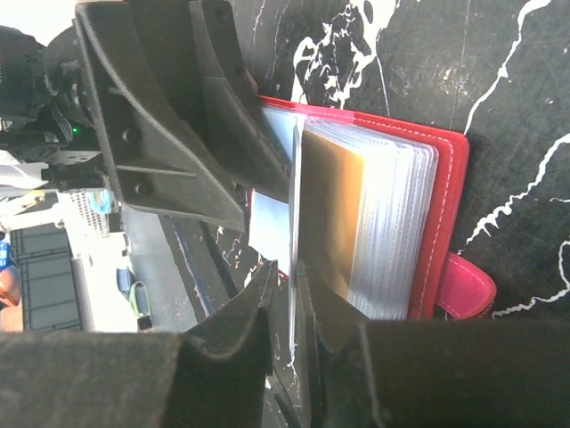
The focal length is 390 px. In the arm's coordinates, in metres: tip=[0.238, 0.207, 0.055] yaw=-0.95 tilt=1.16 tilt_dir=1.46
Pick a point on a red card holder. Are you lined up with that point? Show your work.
Red card holder: pixel (462, 293)
Where the gripper would land if lowered vertically: (330, 258)
Offset right in the image ≈ 0.047 m
Offset up in the image ≈ -0.003 m
Image right, in the arm's axes = (cos(yaw), sin(yaw)) = (cos(-0.95), sin(-0.95)) = (0.582, -0.813)
Image up, in the arm's axes = (-sin(yaw), cos(yaw)) = (0.813, 0.582)
Move = offset right × image right + offset up × image up = 0.047 × (0.582, -0.813) + (-0.003) × (0.813, 0.582) = (0.025, -0.040) m
New position = tip + move = (0.238, 0.207) + (0.025, -0.040) = (0.263, 0.167) m
Distance to move = √(0.025² + (-0.040)²) = 0.047 m
Lined up (within 0.02 m)? 0.047 ≥ 0.02, so no
